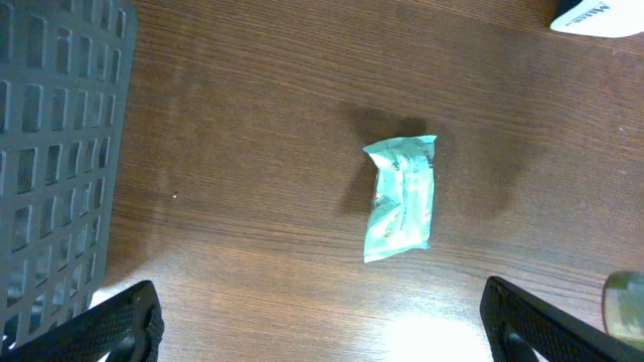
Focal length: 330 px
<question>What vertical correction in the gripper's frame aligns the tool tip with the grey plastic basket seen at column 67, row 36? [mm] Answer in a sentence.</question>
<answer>The gripper's vertical error to the grey plastic basket seen at column 67, row 36, expressed in its own frame, is 64mm up.</answer>
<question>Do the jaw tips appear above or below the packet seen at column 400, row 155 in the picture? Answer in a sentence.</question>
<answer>The jaw tips appear below the packet seen at column 400, row 155 in the picture.</answer>
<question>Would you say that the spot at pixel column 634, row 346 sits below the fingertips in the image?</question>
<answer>Yes.</answer>
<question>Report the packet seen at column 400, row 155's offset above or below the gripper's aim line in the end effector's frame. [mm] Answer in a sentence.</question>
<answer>The gripper's vertical error to the packet seen at column 400, row 155, expressed in its own frame, is 37mm down.</answer>
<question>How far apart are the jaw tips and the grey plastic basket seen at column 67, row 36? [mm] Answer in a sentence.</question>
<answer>The grey plastic basket seen at column 67, row 36 sits 245mm from the gripper's fingertips.</answer>
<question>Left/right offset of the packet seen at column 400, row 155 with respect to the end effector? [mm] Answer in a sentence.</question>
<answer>The off-center distance of the packet seen at column 400, row 155 from the gripper centerline is 71mm to the right.</answer>
